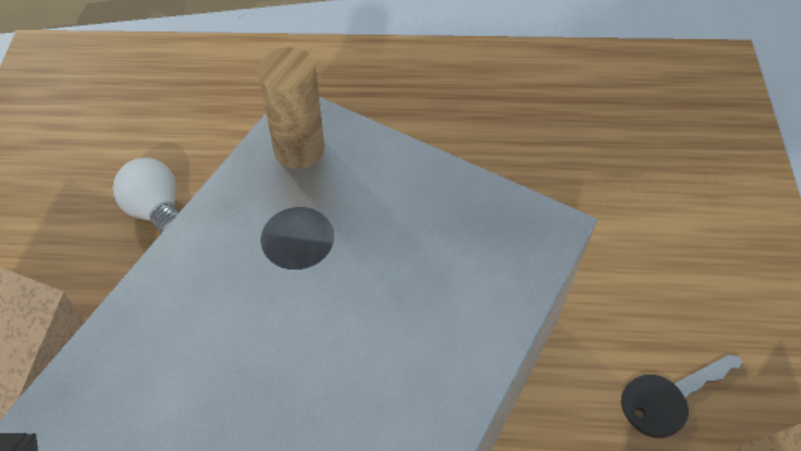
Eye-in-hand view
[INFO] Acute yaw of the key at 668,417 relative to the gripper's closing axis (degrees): 15
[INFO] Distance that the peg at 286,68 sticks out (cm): 4.0
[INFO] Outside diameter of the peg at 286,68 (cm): 1.8
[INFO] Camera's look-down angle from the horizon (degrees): 57
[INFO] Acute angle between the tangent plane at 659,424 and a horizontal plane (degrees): 0
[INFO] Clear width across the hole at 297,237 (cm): 2.4
